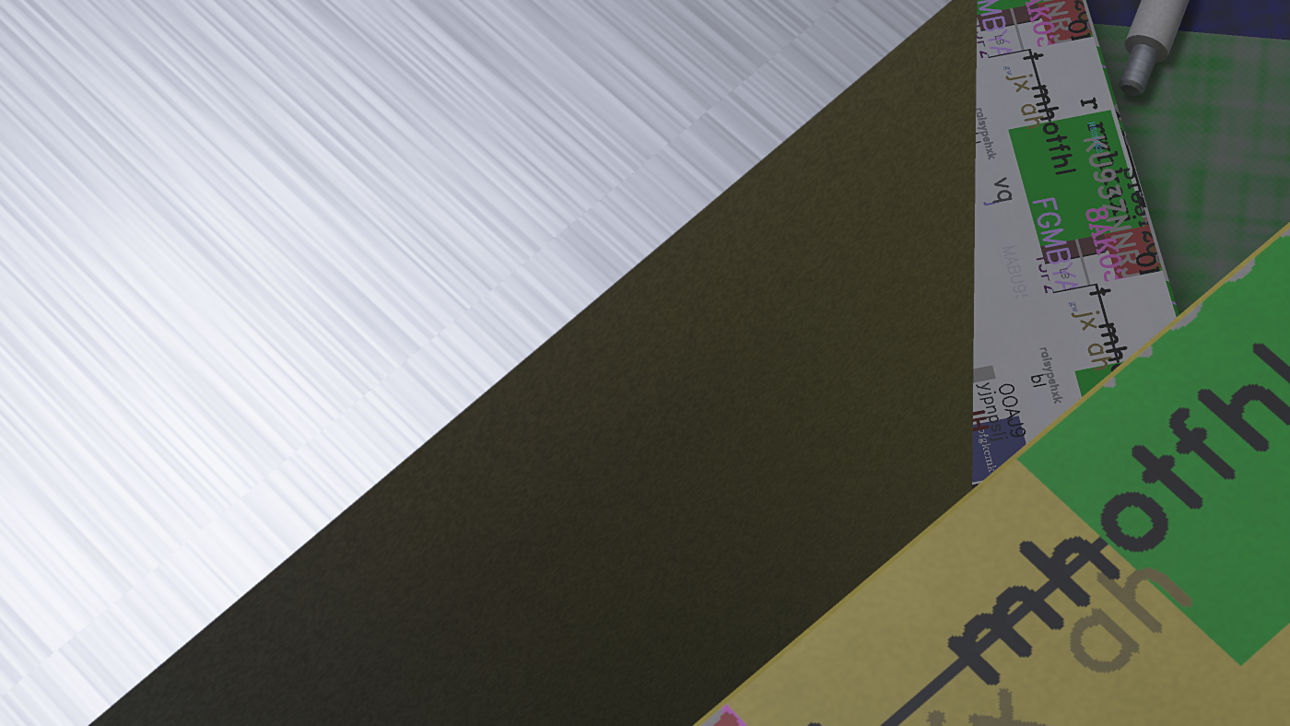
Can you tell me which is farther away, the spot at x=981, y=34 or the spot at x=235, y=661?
spot at x=981, y=34
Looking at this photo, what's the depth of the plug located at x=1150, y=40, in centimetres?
69.3
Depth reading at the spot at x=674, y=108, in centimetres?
35.2
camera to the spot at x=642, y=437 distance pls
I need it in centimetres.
37.2
